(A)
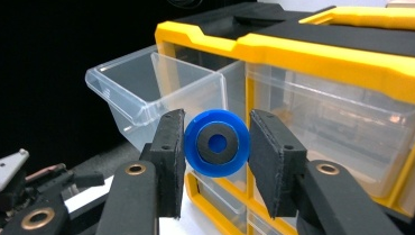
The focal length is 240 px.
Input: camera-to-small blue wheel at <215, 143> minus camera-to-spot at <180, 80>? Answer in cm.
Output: -14.9cm
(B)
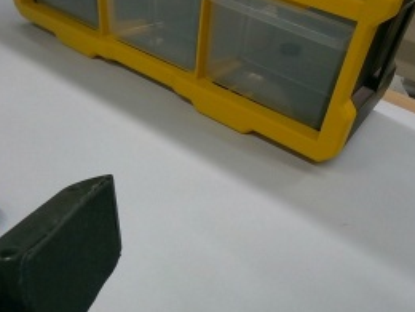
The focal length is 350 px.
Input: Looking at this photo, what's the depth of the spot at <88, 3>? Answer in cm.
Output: 36.1cm
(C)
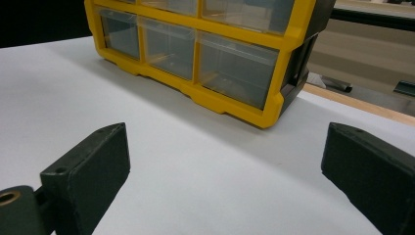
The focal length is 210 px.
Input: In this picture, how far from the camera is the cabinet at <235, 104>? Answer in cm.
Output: 28.9cm
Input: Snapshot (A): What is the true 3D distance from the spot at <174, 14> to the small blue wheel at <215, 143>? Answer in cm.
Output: 141.1cm
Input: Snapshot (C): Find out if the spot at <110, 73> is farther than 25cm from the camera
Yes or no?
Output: yes
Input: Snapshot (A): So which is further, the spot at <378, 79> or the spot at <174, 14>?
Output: the spot at <174, 14>
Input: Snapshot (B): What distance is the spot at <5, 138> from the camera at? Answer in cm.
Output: 25.3cm
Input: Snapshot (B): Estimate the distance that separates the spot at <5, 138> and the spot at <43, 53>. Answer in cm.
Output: 14.9cm
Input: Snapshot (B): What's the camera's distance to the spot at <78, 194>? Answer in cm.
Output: 8.0cm
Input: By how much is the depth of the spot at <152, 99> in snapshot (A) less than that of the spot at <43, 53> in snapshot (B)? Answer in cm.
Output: 7.5cm
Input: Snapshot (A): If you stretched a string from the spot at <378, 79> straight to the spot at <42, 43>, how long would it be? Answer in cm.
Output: 123.4cm
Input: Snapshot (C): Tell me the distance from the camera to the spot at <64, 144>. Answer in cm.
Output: 23.4cm
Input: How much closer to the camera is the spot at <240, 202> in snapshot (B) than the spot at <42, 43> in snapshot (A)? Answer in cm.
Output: 79.3cm
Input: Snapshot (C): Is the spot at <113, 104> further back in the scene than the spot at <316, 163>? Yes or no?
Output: yes
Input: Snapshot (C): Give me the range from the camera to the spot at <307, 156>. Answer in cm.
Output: 24.9cm
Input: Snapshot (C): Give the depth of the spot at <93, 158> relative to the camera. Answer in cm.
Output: 6.6cm
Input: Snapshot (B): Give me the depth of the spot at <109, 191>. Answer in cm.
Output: 8.6cm
